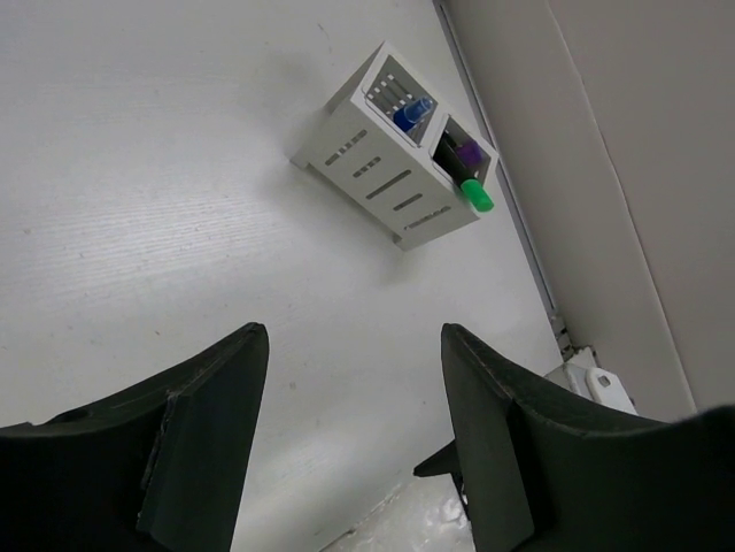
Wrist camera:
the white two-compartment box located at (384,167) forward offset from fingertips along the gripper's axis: 31.9 cm.
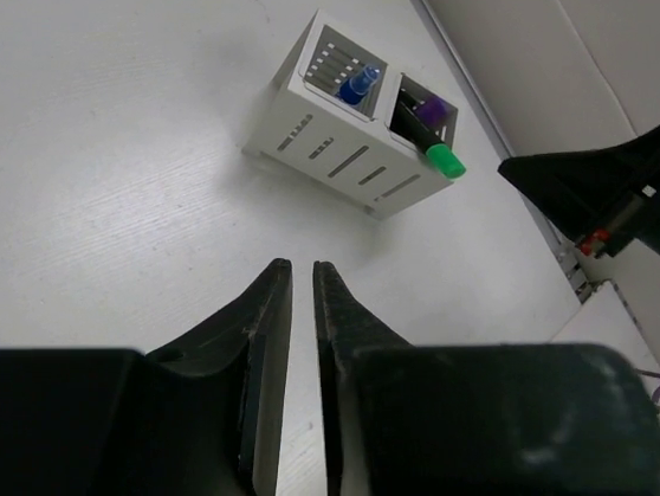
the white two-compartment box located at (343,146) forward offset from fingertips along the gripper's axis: 26.1 cm.
